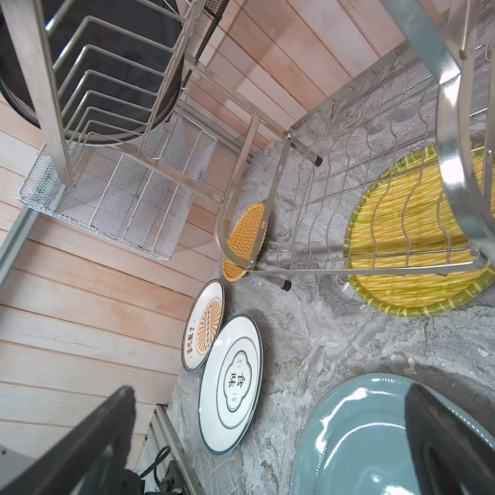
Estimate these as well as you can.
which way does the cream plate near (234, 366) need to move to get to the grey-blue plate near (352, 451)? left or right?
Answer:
Right
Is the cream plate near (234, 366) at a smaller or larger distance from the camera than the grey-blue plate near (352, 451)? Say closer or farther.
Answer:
Farther
